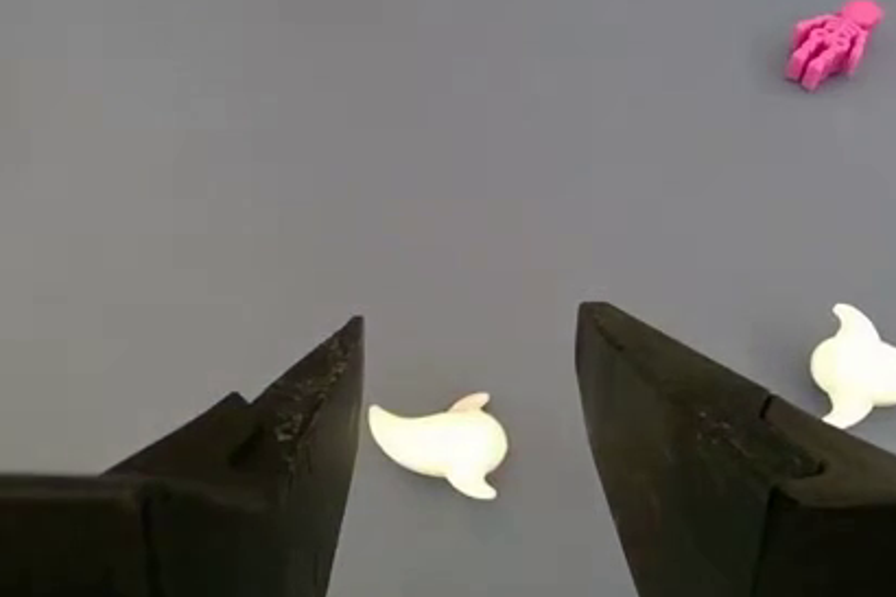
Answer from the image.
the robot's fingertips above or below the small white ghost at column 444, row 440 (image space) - above
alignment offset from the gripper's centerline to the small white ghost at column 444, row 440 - right by 0.2 centimeters, down by 4.1 centimeters
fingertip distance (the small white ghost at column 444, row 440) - 4.9 centimeters
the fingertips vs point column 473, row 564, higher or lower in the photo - higher
